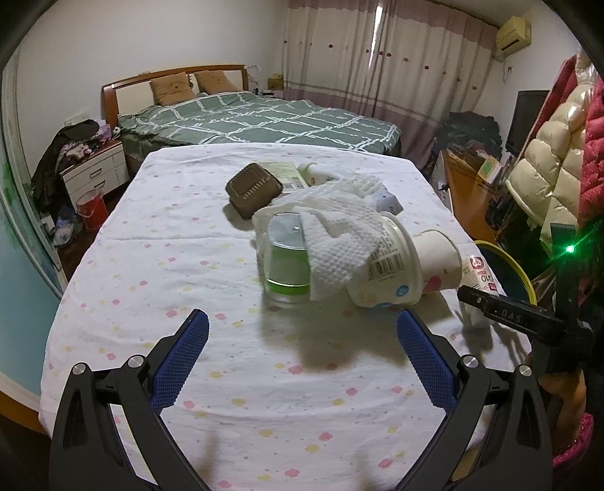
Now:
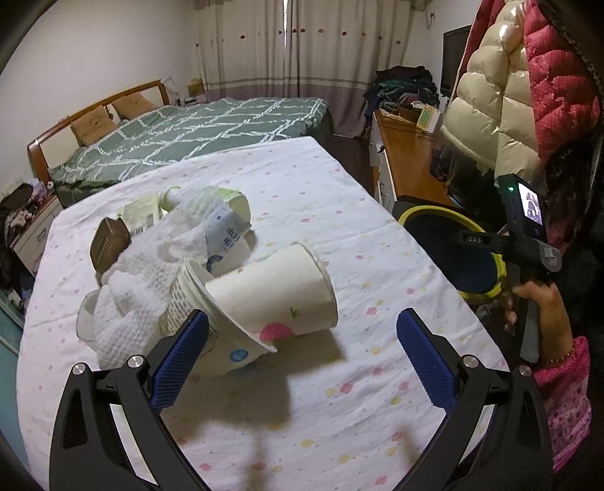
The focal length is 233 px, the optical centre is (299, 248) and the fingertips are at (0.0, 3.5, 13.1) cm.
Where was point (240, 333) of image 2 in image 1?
[416, 275]
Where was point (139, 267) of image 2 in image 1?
[335, 206]
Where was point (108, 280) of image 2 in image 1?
[292, 210]
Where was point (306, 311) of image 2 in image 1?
[451, 272]
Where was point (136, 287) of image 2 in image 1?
[352, 218]
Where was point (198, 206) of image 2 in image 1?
[363, 183]
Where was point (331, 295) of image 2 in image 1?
[460, 267]
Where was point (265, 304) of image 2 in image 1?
[432, 262]
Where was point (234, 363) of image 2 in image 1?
[395, 297]
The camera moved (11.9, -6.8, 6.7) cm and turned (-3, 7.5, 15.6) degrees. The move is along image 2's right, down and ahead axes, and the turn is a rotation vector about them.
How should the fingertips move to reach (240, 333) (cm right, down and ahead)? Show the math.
In image 1: (416, 275)
Lens distortion: too large to triangulate
Depth by eye ≈ 13.2 cm
Right of the camera ≈ -3.6 cm
Down from the camera ≈ 5.2 cm
From the fingertips = (right, down, depth) − fingertips = (-3.6, 5.2, 13.2) − (0.0, 3.5, 13.1) = (-3.6, 1.7, 0.1) cm
Between the fingers? maybe
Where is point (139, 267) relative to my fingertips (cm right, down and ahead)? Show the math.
In image 1: (335, 206)
Lens distortion: too large to triangulate
Depth by eye ≈ 14.3 cm
Right of the camera ≈ -11.9 cm
Down from the camera ≈ 1.4 cm
From the fingertips = (right, down, depth) − fingertips = (-11.9, 1.4, 14.3) − (0.0, 3.5, 13.1) = (-11.9, -2.1, 1.2) cm
Between the fingers? no
